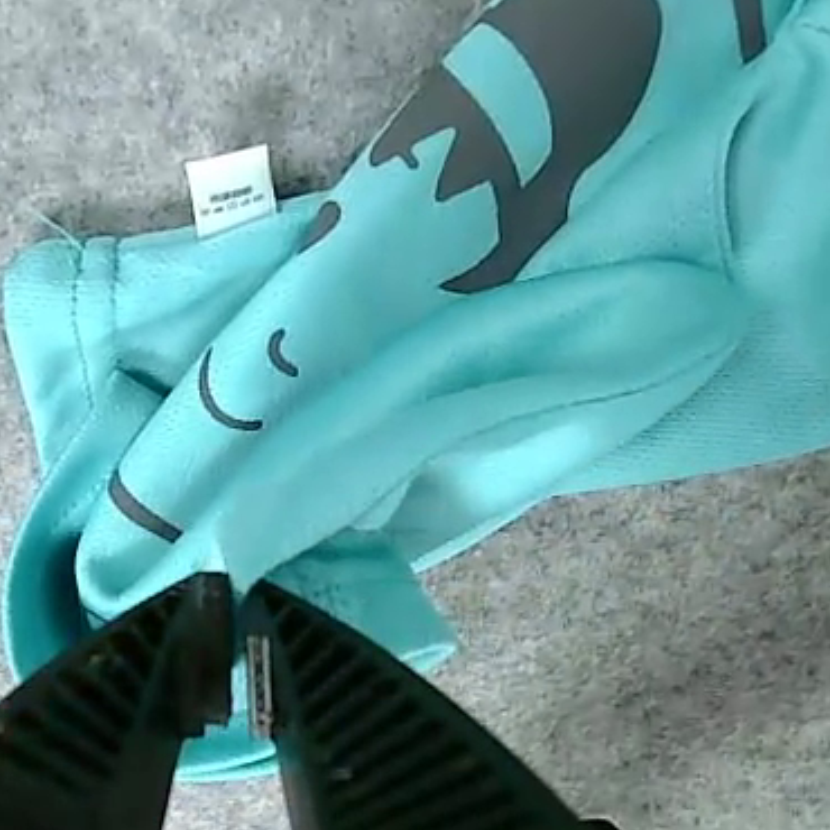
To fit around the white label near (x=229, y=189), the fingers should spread 15 millimetres.
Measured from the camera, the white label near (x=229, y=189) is 181 millimetres away.
